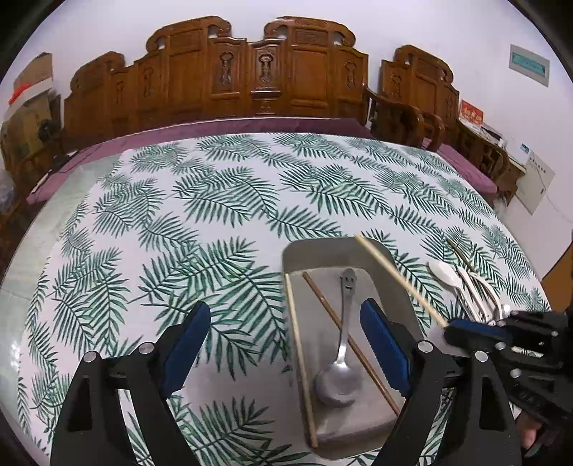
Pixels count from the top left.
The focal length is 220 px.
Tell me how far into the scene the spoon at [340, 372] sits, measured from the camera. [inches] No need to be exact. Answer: 7 in.
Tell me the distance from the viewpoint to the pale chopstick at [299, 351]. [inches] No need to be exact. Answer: The camera is 8 in from the pale chopstick at [299, 351].
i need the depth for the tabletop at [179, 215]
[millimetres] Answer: That's 326 mm.
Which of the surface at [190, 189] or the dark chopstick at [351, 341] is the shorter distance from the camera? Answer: The dark chopstick at [351, 341] is in front.
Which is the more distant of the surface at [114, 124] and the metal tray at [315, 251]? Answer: The more distant is the surface at [114, 124].
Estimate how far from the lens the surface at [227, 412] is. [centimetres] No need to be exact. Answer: 15 cm from the camera.
